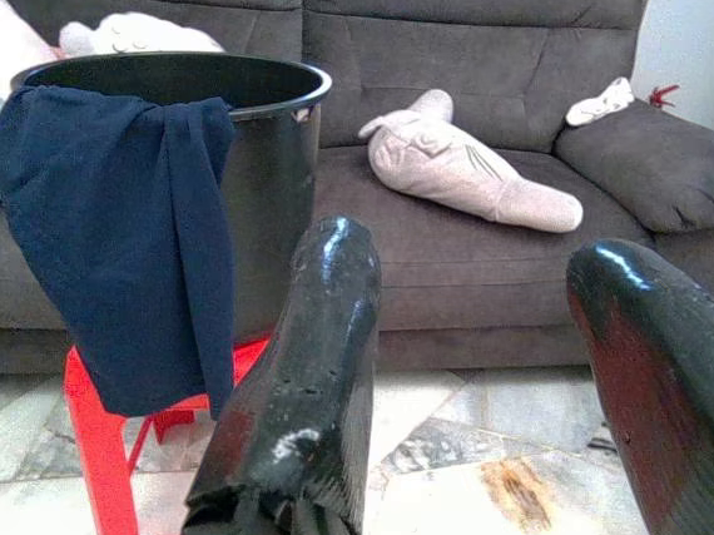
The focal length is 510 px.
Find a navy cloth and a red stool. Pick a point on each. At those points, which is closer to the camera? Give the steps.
Navy cloth: pixel (109, 178), depth ≈ 40.1 cm
Red stool: pixel (107, 466), depth ≈ 61.6 cm
Depths: 40.1 < 61.6
Closer to the camera: navy cloth
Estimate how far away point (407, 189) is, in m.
0.95
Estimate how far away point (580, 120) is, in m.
1.28
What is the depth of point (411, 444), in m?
1.04
